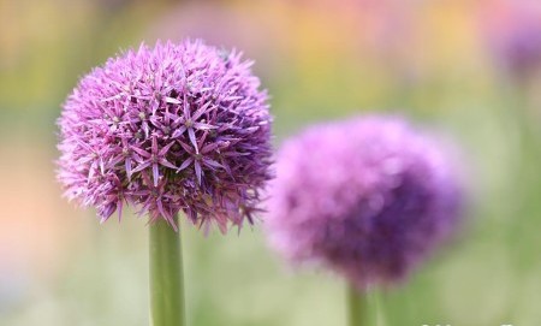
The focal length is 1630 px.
Input: Which is further into the scene, the allium globe at (168, 135) or the second purple flower head at (363, 199)?
Output: The second purple flower head
Input: checking depth order, pixel (255, 167) or pixel (384, 242) nearer the camera?
Output: Pixel (255, 167)
Input: Would you say pixel (155, 205) sits under 36 inches away from the camera?
Output: Yes
Input: I'd like the distance from the camera to pixel (350, 238).
Output: 34.7 inches
Input: Between pixel (255, 167) and pixel (350, 238), what's the distance?
Output: 7.1 inches
